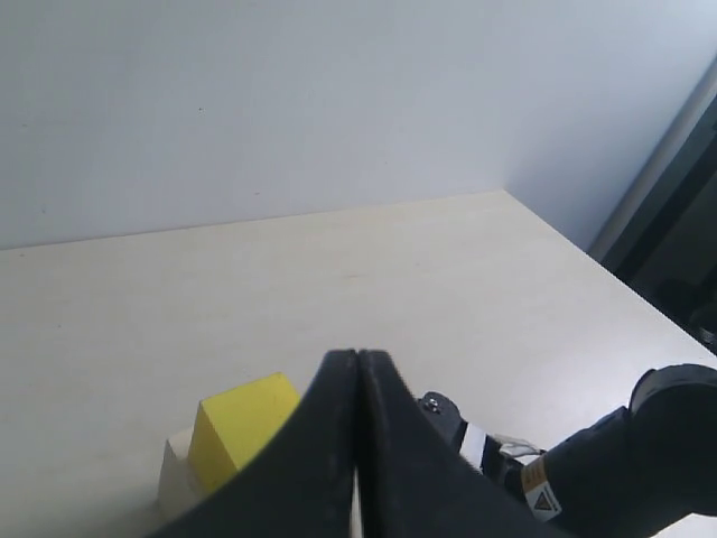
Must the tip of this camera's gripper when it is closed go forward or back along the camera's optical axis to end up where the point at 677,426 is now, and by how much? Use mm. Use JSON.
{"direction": "forward", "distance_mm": 210}

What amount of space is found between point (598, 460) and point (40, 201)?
563mm

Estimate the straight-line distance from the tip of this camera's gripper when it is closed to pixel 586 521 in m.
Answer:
0.31

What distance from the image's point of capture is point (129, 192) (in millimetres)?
631

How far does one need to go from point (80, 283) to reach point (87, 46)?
0.775 ft

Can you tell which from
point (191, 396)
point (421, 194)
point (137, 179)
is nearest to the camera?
point (191, 396)

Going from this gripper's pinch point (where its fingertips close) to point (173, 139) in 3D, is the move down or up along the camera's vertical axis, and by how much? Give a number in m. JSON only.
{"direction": "up", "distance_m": 0.149}

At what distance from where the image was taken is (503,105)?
0.91 m

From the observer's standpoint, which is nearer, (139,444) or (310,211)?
(139,444)

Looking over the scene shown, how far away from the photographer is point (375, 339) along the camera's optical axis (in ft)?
2.10

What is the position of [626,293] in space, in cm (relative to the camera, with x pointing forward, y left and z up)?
(88.4, -43.0, -7.8)

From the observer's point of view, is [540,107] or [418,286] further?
[540,107]

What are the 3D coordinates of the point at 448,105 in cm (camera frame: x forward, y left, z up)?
(83.8, -14.0, 21.0)

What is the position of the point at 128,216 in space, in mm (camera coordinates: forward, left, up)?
(649, 267, 32)

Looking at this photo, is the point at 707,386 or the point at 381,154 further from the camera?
the point at 381,154

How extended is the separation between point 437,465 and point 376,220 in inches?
30.72

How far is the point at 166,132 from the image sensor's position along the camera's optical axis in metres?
0.61

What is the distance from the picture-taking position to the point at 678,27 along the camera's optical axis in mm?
1036

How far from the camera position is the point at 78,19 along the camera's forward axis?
498mm

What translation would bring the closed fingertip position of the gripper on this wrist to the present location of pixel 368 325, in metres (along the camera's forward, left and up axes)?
(0.534, -0.012, -0.065)

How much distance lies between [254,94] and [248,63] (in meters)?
0.04

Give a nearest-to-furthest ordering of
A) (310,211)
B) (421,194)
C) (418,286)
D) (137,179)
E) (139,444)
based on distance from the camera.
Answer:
1. (139,444)
2. (137,179)
3. (418,286)
4. (310,211)
5. (421,194)

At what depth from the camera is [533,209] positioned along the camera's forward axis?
1189mm

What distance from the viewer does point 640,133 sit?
48.85 inches

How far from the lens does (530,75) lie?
0.90 metres

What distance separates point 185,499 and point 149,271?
0.31 metres

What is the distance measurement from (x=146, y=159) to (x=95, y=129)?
0.211ft
